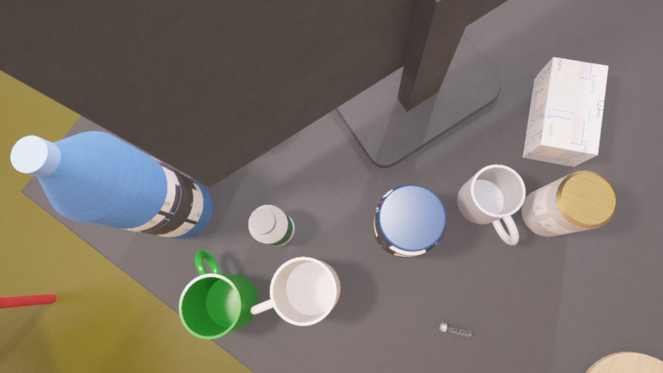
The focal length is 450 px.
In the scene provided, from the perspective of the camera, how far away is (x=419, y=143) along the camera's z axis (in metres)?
0.644

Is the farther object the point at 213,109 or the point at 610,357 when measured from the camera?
the point at 610,357

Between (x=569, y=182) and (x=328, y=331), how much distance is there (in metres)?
0.354

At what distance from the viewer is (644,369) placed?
0.566 m

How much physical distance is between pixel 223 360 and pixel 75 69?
1.184 meters

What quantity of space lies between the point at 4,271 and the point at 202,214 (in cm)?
114.1

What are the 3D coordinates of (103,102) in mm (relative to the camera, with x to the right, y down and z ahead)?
(-150, -55, 298)

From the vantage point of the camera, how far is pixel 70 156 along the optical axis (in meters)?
0.381

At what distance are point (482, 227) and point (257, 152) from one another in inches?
12.78

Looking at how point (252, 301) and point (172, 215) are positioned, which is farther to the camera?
point (252, 301)

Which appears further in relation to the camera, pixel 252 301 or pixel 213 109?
pixel 252 301

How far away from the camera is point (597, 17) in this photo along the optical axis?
2.204 ft

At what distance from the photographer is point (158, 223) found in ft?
1.709

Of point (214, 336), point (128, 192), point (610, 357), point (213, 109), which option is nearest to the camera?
point (213, 109)

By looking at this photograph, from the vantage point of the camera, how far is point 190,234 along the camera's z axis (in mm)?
631

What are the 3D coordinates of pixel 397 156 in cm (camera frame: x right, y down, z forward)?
(9.4, -4.3, 64.3)

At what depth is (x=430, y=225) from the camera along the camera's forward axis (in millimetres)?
517

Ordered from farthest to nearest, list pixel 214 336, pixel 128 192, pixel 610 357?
pixel 610 357, pixel 214 336, pixel 128 192

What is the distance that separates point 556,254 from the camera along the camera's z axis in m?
0.613

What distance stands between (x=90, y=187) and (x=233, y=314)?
0.969 feet

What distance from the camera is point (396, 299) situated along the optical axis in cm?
61.6

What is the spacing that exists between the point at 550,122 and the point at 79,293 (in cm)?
135.3

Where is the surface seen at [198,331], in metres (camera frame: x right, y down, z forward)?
(-0.161, 0.176, 0.549)
